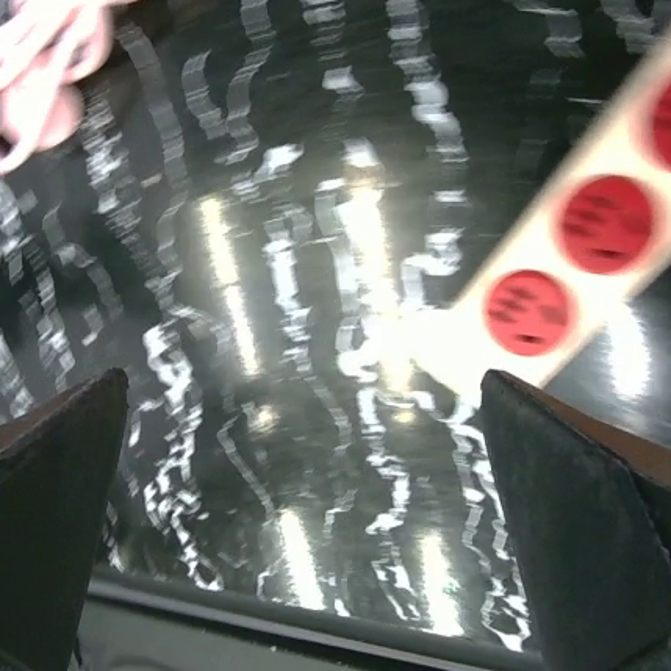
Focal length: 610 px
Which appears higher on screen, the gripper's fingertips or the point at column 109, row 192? the point at column 109, row 192
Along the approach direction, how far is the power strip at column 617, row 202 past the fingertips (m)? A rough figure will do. 0.08 meters
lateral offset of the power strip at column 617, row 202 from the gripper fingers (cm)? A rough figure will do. right by 11 centimeters
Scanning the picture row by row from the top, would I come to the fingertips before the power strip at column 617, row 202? no
